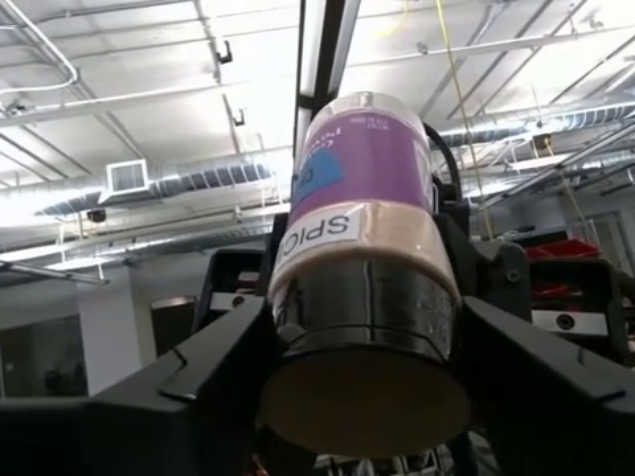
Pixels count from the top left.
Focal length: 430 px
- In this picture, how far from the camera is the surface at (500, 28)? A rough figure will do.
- 3.47 metres
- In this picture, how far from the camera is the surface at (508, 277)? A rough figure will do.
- 0.17 metres
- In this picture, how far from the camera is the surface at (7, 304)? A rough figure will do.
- 5.51 metres
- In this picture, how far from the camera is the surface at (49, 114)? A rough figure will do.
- 3.05 metres
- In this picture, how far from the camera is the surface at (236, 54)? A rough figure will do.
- 3.16 metres
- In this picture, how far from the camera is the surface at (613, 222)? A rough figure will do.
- 5.51 metres
